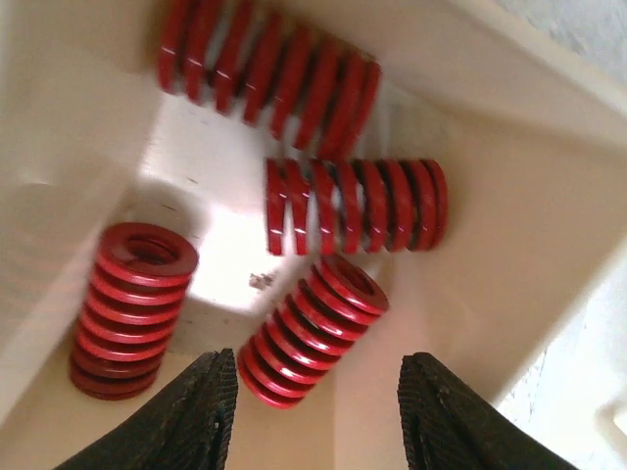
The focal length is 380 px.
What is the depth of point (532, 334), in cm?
8.2
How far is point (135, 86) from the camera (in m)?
0.099
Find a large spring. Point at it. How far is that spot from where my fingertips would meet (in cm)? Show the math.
Where the fingertips would meet: at (322, 373), depth: about 9.5 cm
Large spring: at (147, 263), depth: about 11.6 cm
Ahead = object depth - fingertip depth = 11.6 - 9.5 = 2.1 cm
Right of the fingertips: about -5.3 cm
Down from the fingertips: about -2.6 cm
Straight-line distance = sqrt(ahead^2 + right^2 + down^2) = sqrt(2.1^2 + (-5.3)^2 + (-2.6)^2) = 6.3 cm
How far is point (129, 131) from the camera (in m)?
0.106
